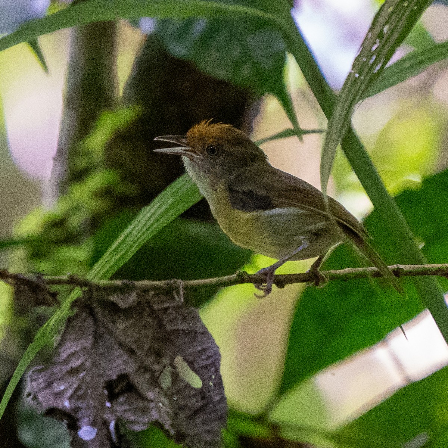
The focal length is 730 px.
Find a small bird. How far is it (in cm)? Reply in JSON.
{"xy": [265, 201], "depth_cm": 32.2}
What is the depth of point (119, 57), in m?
0.442
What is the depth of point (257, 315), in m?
0.439
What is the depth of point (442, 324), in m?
0.323
